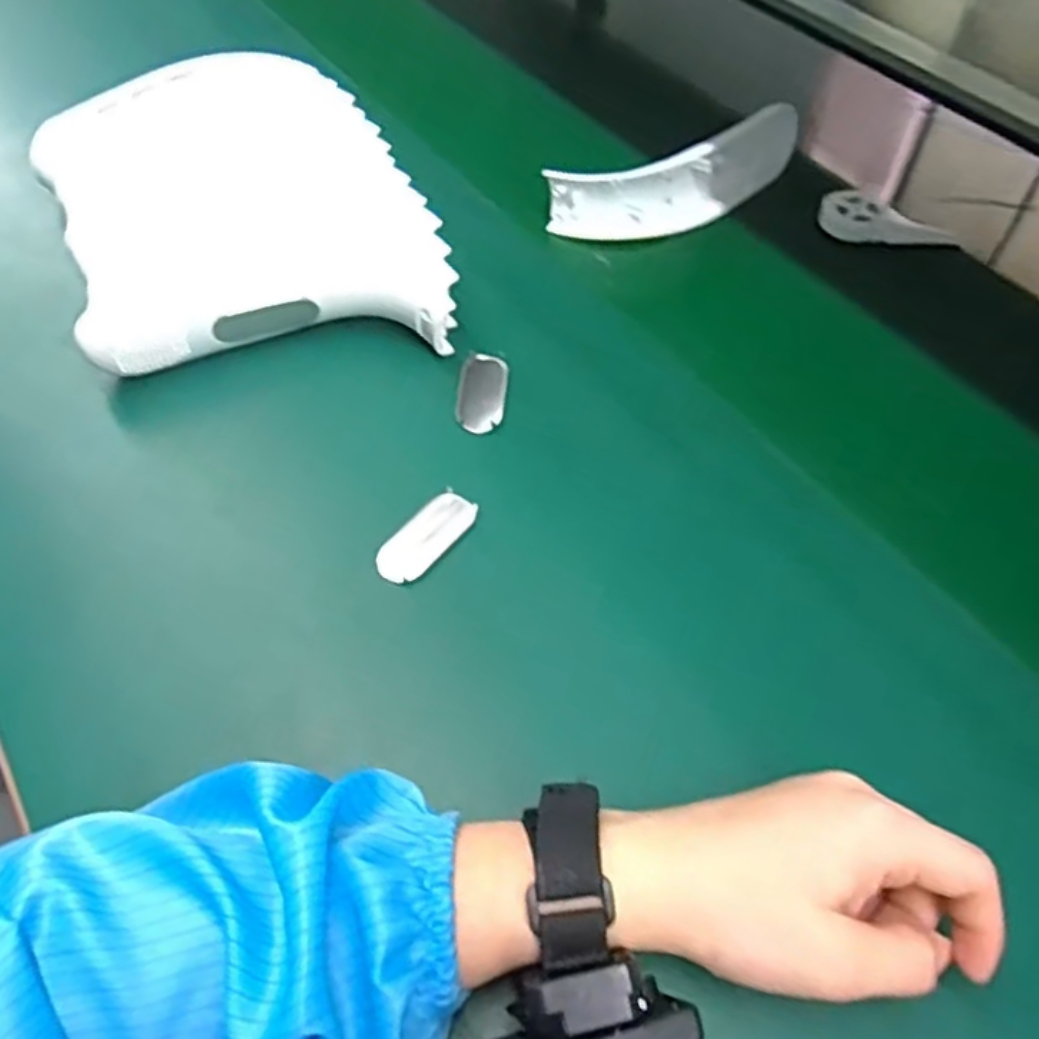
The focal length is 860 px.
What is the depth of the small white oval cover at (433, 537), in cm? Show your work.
Opposite edges: (383, 579), (464, 498)
Real size: about 5.6 cm
Apparent size = sqrt((464 - 383)^2 + (579 - 498)^2) = 115 px
Distance = focal length * real size / apparent size = 860 * 5.6 / 115 = 41.9 cm
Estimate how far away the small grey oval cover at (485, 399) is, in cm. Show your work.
Opposite edges: (486, 354), (476, 435)
Real size: about 4.6 cm
Apparent size = sqrt((486 - 476)^2 + (435 - 354)^2) = 82 px
Distance = focal length * real size / apparent size = 860 * 4.6 / 82 = 48.2 cm
